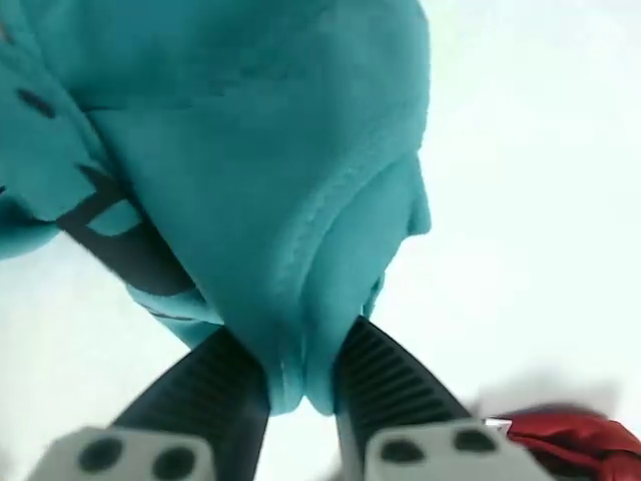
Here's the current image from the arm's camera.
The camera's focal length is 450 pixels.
The distance between the lens and pixel (345, 388) is 10 centimetres.
Between pixel (619, 311) and pixel (129, 457), the object deeper in the scene is pixel (619, 311).
The distance between the camera and pixel (532, 433) comes out to 25 centimetres.
From the camera, pixel (497, 280) is more distant than pixel (472, 450) by 15 centimetres.
The depth of pixel (580, 63) is 19 centimetres.
A string stretched from pixel (345, 388) to pixel (580, 63) would measure 18 centimetres.
